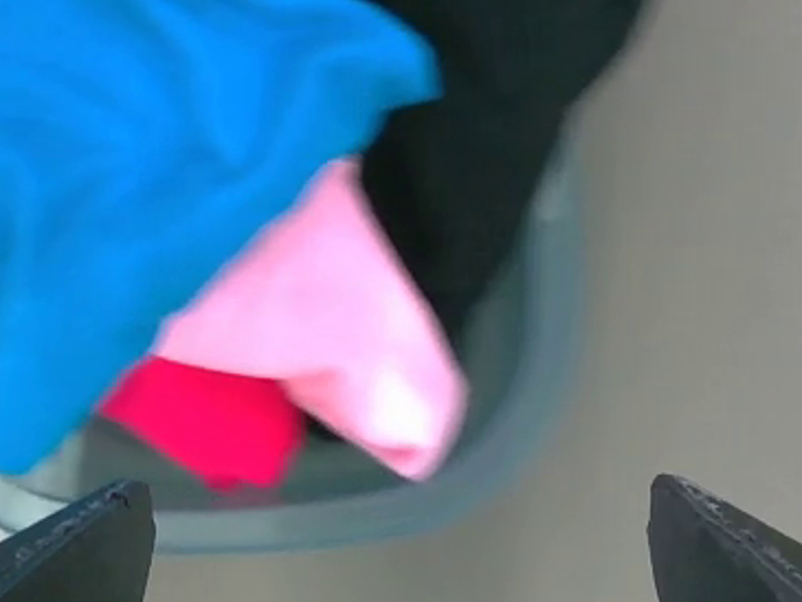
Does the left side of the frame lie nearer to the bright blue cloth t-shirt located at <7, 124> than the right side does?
Yes
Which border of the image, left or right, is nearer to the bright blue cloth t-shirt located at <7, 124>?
Left
